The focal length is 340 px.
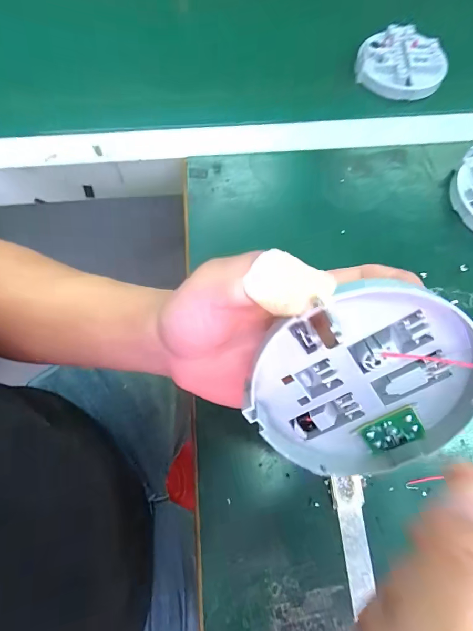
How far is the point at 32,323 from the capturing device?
0.787 ft

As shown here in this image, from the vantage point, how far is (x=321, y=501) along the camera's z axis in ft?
0.852

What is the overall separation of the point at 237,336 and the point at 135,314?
7.7 centimetres

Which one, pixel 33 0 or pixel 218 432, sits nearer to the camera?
pixel 218 432

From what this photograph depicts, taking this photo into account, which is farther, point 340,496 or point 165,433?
point 165,433

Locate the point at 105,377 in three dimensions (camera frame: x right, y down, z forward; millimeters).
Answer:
(-161, 76, 420)

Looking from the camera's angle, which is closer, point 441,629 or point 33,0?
point 441,629

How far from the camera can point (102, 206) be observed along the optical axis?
42.3 cm

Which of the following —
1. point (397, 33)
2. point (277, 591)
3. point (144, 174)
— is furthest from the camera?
point (397, 33)

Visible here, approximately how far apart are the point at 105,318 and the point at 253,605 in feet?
0.734

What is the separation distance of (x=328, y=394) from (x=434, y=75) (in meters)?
0.440

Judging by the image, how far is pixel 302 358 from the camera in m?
0.162

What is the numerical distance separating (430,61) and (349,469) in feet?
1.574

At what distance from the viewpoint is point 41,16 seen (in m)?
0.731

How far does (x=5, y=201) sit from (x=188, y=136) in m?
0.228

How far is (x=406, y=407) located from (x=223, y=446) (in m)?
0.158

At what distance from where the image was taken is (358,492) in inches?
10.20

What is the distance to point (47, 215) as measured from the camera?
0.425m

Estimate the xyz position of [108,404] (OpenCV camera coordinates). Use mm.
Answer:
(-158, 109, 422)

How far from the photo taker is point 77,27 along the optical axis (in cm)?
73.4

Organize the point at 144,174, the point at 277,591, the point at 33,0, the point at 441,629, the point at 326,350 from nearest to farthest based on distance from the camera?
the point at 441,629
the point at 326,350
the point at 277,591
the point at 144,174
the point at 33,0

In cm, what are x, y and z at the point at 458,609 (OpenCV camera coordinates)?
(6.1, 8.1, 9.4)

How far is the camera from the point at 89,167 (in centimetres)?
36.5
